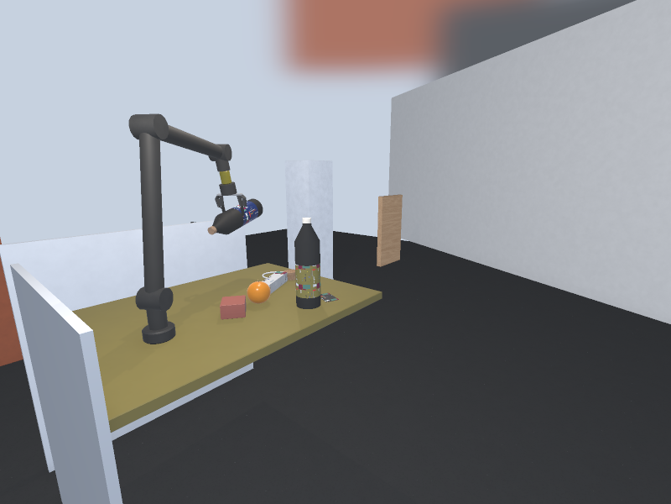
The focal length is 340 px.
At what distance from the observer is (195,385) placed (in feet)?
2.592

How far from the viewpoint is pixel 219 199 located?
56.47 inches

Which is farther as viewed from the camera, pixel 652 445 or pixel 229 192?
pixel 652 445

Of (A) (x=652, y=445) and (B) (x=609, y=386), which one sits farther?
(B) (x=609, y=386)

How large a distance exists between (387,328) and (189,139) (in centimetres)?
202.9

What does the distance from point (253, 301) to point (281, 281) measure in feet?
0.781

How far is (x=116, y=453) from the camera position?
1.471 m

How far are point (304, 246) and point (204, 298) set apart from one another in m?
0.463

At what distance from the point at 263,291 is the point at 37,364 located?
0.698 metres

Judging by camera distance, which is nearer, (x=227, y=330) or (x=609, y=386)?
(x=227, y=330)

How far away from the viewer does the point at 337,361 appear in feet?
7.163

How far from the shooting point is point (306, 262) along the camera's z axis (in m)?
1.157

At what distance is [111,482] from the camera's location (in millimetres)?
670

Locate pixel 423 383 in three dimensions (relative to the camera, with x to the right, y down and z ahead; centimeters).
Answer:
(50.2, 74.5, 195.4)

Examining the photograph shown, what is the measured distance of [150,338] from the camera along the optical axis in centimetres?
94.4

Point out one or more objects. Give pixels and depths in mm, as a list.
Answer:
- box (233,307): 1111 mm
- bottle (236,217): 1401 mm

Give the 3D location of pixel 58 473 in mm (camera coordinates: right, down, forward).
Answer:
(-945, 753, 1173)

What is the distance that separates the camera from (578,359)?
2195 mm
